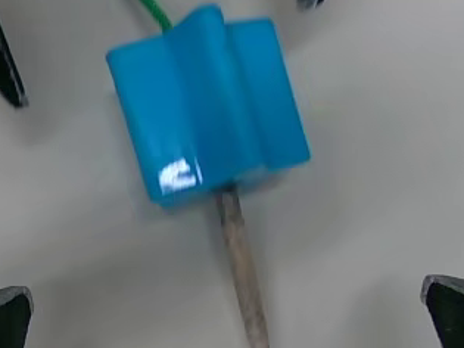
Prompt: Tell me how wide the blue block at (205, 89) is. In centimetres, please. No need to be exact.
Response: 3

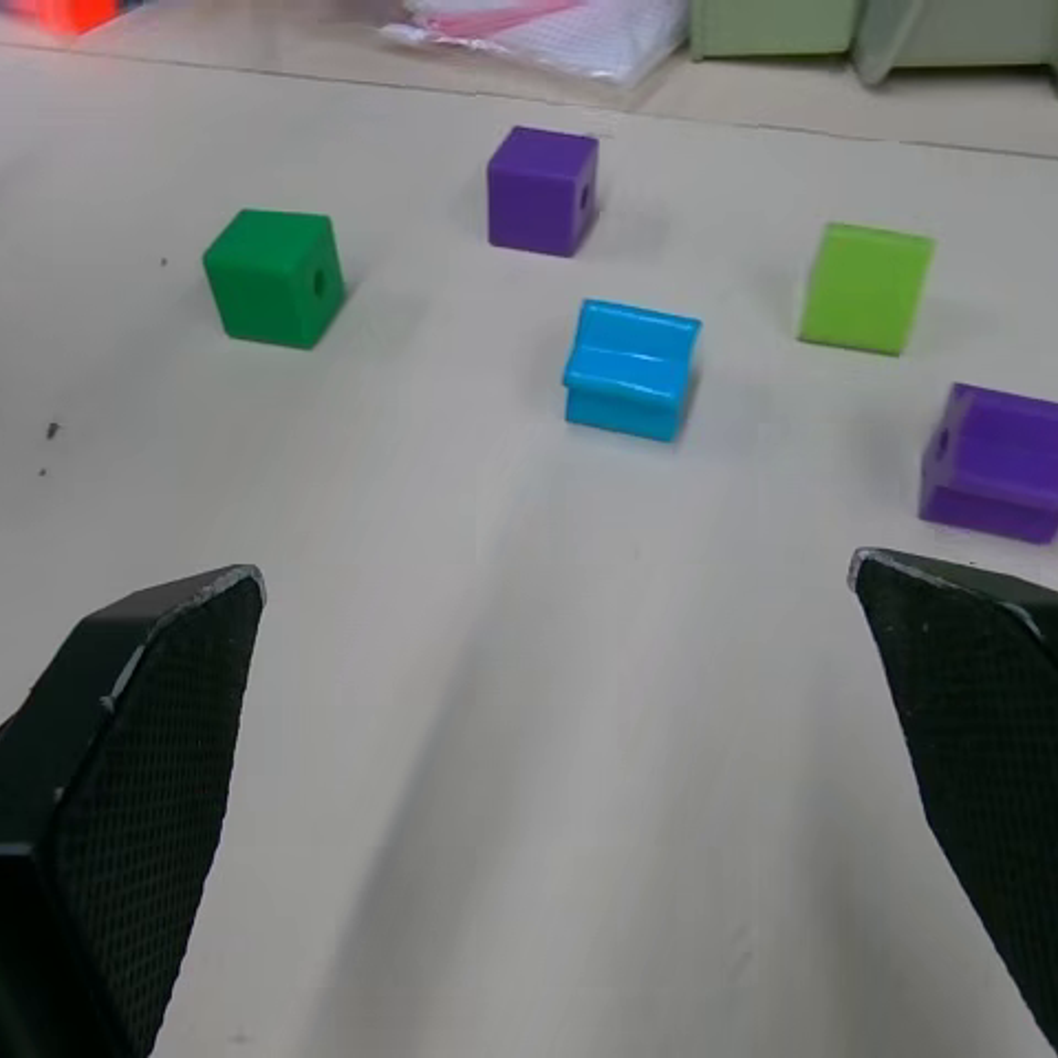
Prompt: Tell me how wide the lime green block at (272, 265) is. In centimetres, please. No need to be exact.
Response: 4

